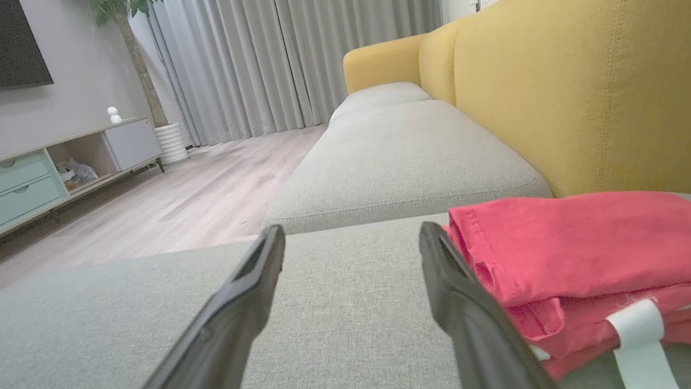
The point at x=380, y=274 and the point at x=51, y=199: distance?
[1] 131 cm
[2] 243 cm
[2]
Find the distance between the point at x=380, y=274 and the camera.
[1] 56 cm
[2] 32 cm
[2]
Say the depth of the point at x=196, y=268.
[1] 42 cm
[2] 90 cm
[1]
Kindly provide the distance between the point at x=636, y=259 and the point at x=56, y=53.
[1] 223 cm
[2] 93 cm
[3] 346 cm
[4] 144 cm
[3]
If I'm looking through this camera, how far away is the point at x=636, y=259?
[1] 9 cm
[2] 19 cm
[2]
